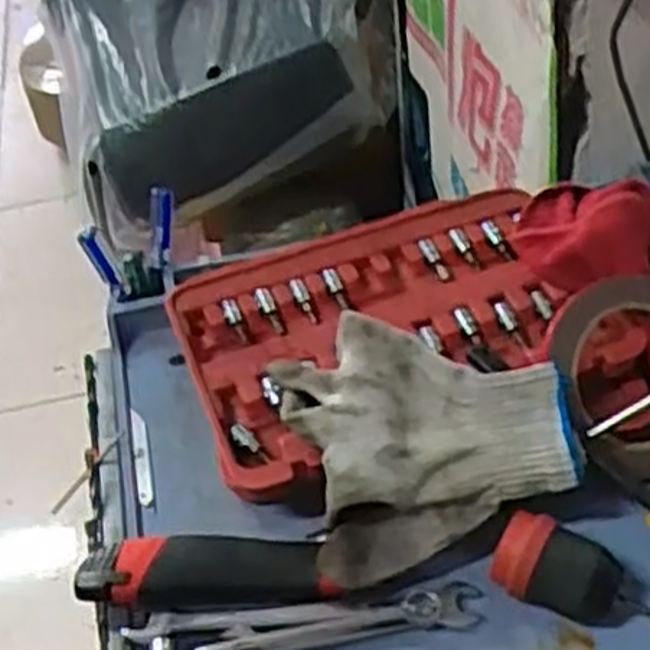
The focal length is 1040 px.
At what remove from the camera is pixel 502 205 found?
2.313 feet

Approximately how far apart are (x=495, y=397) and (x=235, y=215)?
932 millimetres

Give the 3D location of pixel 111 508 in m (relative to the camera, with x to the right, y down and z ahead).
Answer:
(-0.123, 0.106, 0.604)

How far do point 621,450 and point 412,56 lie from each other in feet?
2.743

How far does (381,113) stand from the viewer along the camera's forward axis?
1418mm

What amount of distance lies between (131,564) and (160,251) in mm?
254

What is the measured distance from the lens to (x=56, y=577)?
5.689 ft

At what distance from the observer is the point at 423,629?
0.522m

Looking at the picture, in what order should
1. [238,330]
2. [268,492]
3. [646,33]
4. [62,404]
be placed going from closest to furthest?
[268,492]
[238,330]
[646,33]
[62,404]

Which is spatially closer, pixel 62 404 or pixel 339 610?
pixel 339 610

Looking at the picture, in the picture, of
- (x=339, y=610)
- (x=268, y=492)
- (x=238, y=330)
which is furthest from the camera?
(x=238, y=330)

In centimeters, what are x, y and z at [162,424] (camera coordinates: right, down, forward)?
(-10.3, 6.3, 66.1)

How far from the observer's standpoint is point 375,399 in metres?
0.538

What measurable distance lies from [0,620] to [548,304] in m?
1.351

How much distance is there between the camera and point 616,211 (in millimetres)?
619

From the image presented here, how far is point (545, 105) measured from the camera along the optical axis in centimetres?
78.9

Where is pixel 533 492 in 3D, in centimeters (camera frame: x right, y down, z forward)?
(10.8, 8.6, 52.8)

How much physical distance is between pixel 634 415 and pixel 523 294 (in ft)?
0.356

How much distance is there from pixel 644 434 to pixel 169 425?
0.956ft

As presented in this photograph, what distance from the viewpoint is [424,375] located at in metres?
0.548

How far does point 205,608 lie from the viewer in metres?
0.534

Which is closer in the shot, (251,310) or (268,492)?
(268,492)

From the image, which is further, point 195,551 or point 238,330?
point 238,330
